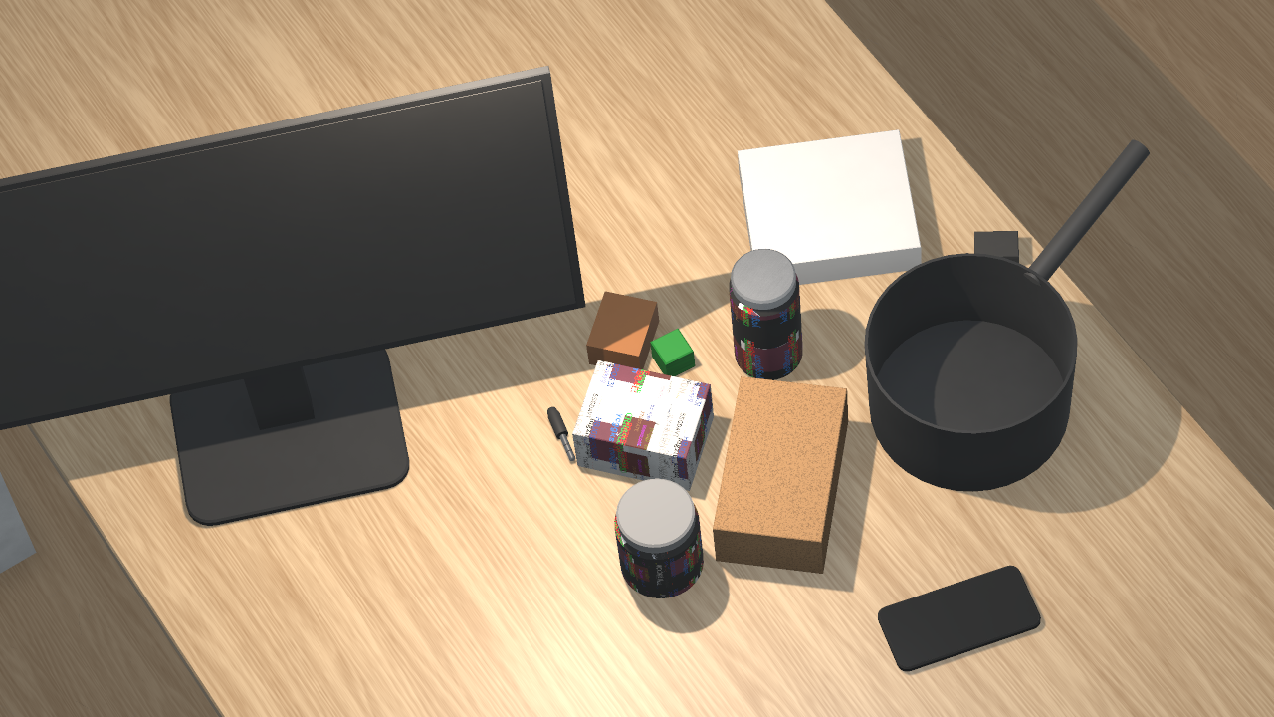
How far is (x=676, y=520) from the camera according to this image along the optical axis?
10.698 feet

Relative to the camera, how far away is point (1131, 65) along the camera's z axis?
15.559ft

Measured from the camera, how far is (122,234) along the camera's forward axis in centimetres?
311.8

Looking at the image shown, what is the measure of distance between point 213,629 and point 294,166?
51.1 cm

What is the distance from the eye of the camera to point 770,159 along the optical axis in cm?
354.0

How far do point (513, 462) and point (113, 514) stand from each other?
0.390 metres

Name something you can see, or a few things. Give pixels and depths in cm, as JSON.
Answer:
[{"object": "box", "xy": [832, 205], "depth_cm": 350.6}, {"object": "jar", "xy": [659, 539], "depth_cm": 325.2}]

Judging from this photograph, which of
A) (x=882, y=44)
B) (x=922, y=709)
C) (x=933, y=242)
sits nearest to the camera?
(x=922, y=709)

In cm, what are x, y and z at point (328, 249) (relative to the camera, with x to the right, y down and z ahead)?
(-27.9, -9.9, 320.1)

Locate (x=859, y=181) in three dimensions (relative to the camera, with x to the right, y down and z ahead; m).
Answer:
(0.222, -0.176, 3.519)

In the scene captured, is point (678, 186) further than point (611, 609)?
Yes

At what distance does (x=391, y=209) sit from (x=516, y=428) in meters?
0.356

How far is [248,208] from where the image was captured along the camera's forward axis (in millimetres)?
3123

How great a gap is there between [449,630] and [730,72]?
0.694m

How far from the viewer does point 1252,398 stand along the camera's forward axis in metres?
4.460

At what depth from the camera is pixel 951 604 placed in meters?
3.302

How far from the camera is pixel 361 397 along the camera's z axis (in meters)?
3.463

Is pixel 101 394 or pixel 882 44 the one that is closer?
pixel 101 394
